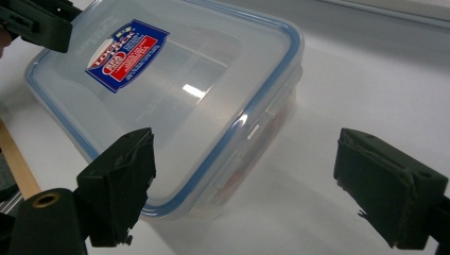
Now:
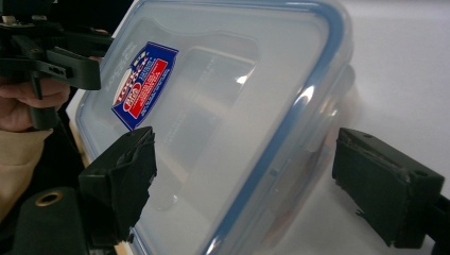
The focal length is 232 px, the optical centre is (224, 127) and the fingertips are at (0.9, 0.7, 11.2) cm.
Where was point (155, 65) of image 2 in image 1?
[143, 40]
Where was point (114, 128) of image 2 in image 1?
[88, 88]
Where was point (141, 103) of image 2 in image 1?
[126, 69]
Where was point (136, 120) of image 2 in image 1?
[119, 83]
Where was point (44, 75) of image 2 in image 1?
[0, 22]
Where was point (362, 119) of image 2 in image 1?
[295, 114]
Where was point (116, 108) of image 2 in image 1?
[92, 71]
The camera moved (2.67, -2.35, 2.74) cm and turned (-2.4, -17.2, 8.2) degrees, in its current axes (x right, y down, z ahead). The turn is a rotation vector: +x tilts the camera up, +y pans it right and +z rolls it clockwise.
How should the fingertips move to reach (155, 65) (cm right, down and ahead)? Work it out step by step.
Same point in image 1: (143, 40)
Lens distortion: small
With the camera's turn undone = (143, 40) rotated by (2.4, 17.2, -8.2) degrees = (203, 42)
Shift in x = 203 − 155 = 48 px
Pixels from centre = 203 − 224 = -21 px
Depth = (focal length × move right − pixels from centre × move ahead) ÷ shift = (232 × 2.67 − (-21) × 2.74) ÷ 48 = (619.44 − (-57.54)) ÷ 48 = 676.98 ÷ 48 = 14.1 cm
Right of the camera = (x − centre x) × depth ÷ focal length = (155 − 224) × 14.1 ÷ 232 = -4.2 cm
Down from the camera = (y − centre y) × depth ÷ focal length = (65 − 127) × 14.1 ÷ 232 = -3.8 cm
Offset = (right, down, depth) − fingertips = (-4.2, -3.8, 14.1) − (0.9, 0.7, 11.2) = (-5.1, -4.5, 2.9) cm
Would closing now pinch that exact spot? no
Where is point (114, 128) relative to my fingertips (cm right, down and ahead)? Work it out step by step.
Same point in image 1: (88, 88)
Lens distortion: small
With the camera's turn undone = (88, 88) rotated by (2.4, 17.2, -8.2) degrees = (165, 96)
Shift in x = 165 − 114 = 51 px
Pixels from centre = 165 − 224 = -59 px
Depth = (focal length × move right − pixels from centre × move ahead) ÷ shift = (232 × 2.67 − (-59) × 2.74) ÷ 51 = (619.44 − (-161.66)) ÷ 51 = 781.1 ÷ 51 = 15.3 cm
Right of the camera = (x − centre x) × depth ÷ focal length = (114 − 224) × 15.3 ÷ 232 = -7.3 cm
Down from the camera = (y − centre y) × depth ÷ focal length = (128 − 127) × 15.3 ÷ 232 = 0.1 cm
Offset = (right, down, depth) − fingertips = (-7.3, 0.1, 15.3) − (0.9, 0.7, 11.2) = (-8.2, -0.6, 4.1) cm
Would closing now pinch that exact spot? no
